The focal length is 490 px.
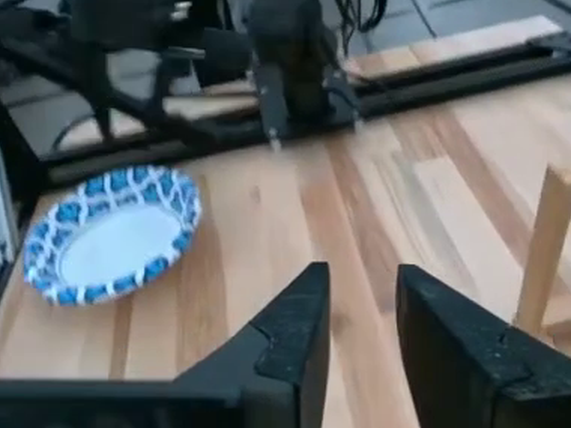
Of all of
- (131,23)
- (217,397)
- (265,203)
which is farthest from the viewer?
(265,203)

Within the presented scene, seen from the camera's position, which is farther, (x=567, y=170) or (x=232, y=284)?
(x=232, y=284)

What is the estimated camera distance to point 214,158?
642 mm

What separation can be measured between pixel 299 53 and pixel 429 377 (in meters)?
0.525

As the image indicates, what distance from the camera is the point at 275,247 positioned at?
19.78 inches

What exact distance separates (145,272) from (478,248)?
1.012 ft

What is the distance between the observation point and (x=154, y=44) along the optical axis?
0.357 m

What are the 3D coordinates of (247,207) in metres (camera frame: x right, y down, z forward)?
(-0.042, -0.007, 0.558)

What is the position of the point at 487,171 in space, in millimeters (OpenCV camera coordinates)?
(225, -47, 525)

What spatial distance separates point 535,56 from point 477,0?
113.84 inches

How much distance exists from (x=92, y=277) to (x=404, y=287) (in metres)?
0.475

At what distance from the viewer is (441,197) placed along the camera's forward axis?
1.667 ft

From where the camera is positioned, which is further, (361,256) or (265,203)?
(265,203)

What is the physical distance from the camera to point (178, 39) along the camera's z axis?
1.211ft

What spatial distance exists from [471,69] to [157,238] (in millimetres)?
479

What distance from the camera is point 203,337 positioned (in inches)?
17.24

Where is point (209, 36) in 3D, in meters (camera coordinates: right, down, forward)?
(-0.058, -0.139, 0.382)

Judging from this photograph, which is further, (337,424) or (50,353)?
(50,353)

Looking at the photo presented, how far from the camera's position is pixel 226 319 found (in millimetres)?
448

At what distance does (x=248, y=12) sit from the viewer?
0.556 meters

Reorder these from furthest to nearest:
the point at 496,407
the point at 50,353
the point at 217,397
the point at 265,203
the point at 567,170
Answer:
1. the point at 265,203
2. the point at 50,353
3. the point at 567,170
4. the point at 496,407
5. the point at 217,397

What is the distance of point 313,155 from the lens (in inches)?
23.87

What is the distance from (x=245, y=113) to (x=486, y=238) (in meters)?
0.374
